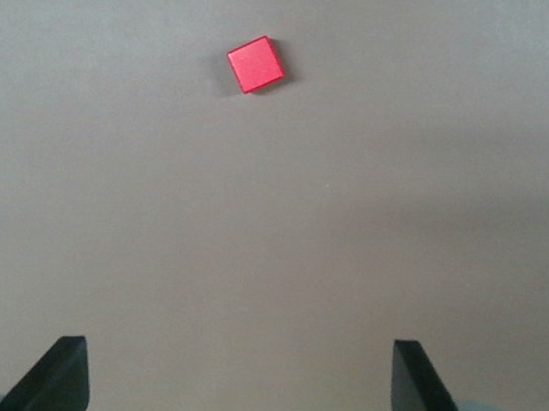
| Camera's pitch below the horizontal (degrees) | 75 degrees |
